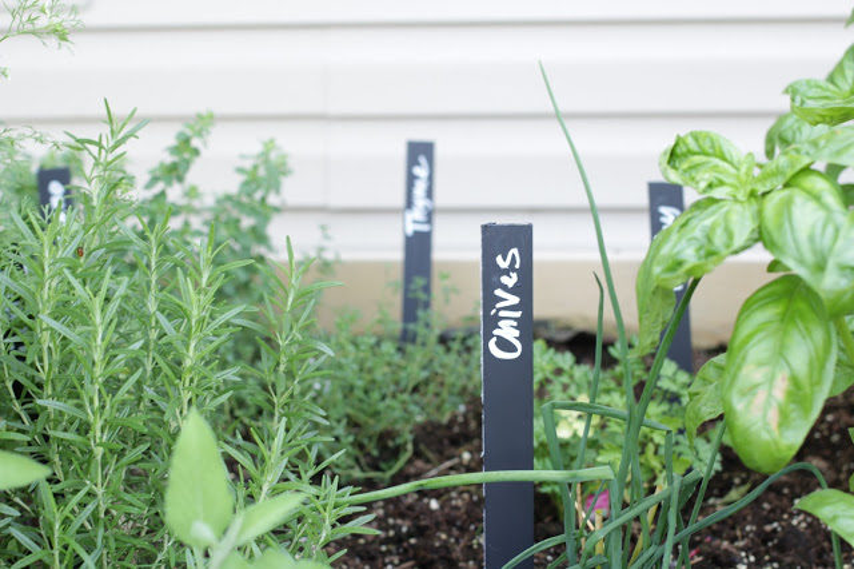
Please report the distance between the lens and the narrow black stake at [416, 235].
From where the picture was taken, the narrow black stake at [416, 235] is about 106.1 cm away.
Can you tell if the green basil leaf at [777, 371] is closer to the camera than point [195, 452]? Yes or no?
No
Distance of the plant stem at [481, 480] from the lens?
Relative to the camera, the plant stem at [481, 480] sits at a depth of 54.8 cm.
